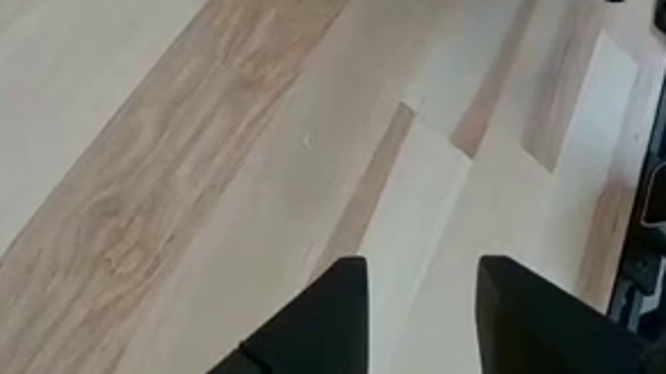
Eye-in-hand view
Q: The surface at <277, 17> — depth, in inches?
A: Roughly 11.9 inches
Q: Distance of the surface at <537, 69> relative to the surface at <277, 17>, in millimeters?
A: Roughly 149 millimeters
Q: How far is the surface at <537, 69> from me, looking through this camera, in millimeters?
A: Roughly 377 millimeters
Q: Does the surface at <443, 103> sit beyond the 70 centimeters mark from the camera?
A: No
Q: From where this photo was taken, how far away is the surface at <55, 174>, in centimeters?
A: Roughly 24.0 centimeters
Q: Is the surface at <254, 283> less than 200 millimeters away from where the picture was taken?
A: No
